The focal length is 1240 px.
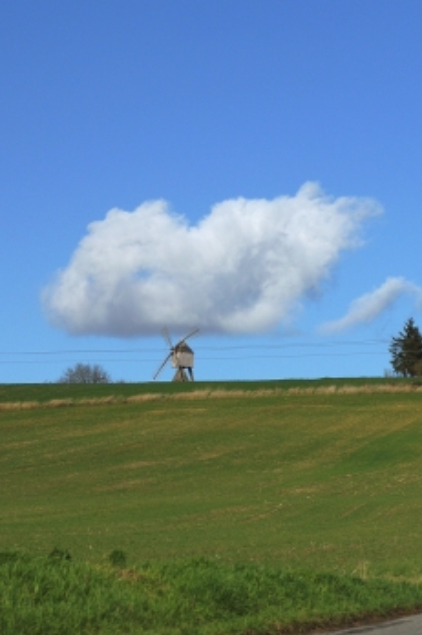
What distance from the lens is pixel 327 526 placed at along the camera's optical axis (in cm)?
3784

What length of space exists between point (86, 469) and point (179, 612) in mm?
44603

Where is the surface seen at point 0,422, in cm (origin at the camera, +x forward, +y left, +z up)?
(8009, 1351, -677)

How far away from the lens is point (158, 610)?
15.3m

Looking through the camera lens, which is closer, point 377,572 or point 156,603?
point 156,603

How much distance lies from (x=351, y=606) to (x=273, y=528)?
1962 centimetres

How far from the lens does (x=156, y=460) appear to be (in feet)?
207

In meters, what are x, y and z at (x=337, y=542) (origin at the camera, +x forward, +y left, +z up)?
(32.00, -3.25, -5.81)

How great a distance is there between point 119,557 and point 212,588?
2.02 m

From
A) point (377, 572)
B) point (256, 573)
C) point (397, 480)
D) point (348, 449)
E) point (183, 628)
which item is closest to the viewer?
point (183, 628)

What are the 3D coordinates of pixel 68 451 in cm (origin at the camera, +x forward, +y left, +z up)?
(6629, 759, -716)

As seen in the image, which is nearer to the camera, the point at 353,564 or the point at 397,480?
the point at 353,564

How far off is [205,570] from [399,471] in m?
42.9

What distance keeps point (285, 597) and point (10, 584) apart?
4.27 meters

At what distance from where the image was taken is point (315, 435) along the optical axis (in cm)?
7260

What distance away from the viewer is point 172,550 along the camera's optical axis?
29.7 meters

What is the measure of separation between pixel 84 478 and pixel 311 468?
11337mm

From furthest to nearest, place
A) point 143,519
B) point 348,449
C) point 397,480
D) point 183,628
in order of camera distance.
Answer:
1. point 348,449
2. point 397,480
3. point 143,519
4. point 183,628

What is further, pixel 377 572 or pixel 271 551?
pixel 271 551

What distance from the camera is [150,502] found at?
1840 inches

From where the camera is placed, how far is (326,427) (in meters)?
75.7

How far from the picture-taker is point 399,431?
74.7m

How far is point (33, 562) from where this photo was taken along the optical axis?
16.3 metres
